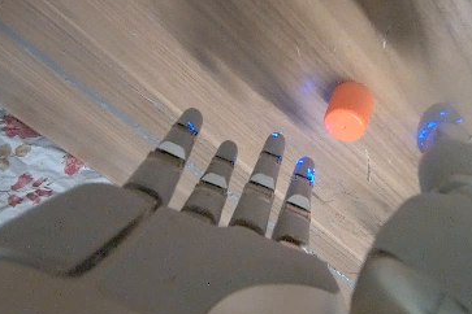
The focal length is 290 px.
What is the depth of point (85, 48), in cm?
26.2
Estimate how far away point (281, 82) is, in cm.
20.3
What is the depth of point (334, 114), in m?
0.174
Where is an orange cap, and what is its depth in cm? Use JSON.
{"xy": [346, 116], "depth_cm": 17.0}
